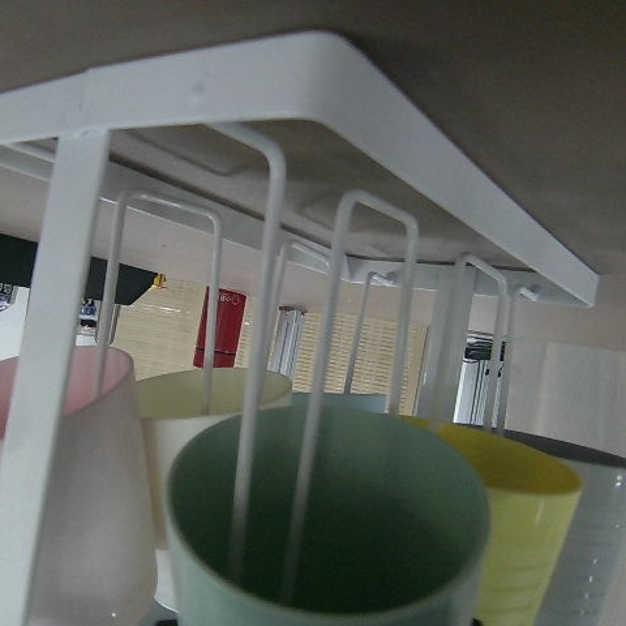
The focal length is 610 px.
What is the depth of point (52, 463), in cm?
13.3
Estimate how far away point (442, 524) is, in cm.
15.9
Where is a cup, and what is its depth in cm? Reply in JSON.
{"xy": [397, 514], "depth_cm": 17.4}
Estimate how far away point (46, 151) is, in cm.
17.1
